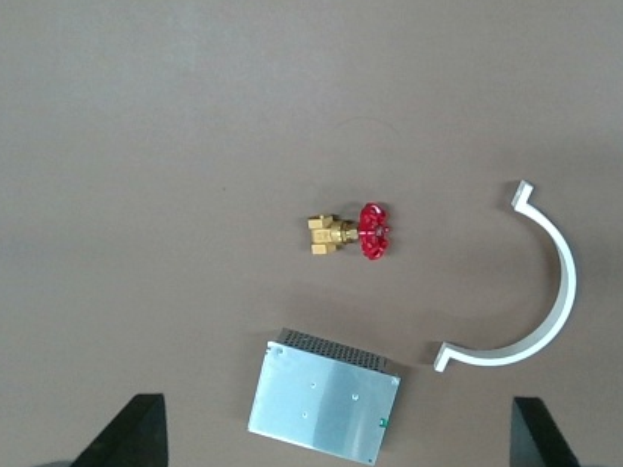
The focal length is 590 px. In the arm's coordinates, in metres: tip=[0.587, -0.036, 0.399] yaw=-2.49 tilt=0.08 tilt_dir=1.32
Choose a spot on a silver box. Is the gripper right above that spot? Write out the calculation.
Silver box: at (322, 401)
Where the gripper would land: (390, 215)
Error right in the picture ≈ -0.066 m
Error up in the picture ≈ -0.174 m
Picture right, in the arm's axes = (cos(yaw), sin(yaw)) = (cos(-2.49), sin(-2.49)) = (-0.795, -0.606)
Picture up, in the arm's axes = (-sin(yaw), cos(yaw)) = (0.606, -0.795)
Move = error right * picture right + error up * picture up = -0.066 * (-0.795, -0.606) + (-0.174) * (0.606, -0.795) = (-0.053, 0.178) m
Goal = tip + move = (0.587, -0.036) + (-0.053, 0.178) = (0.534, 0.142) m
Length of the move = sqrt((-0.053)^2 + 0.178^2) = 0.186 m
Lined up (within 0.02 m)? 0.186 >= 0.02, so no
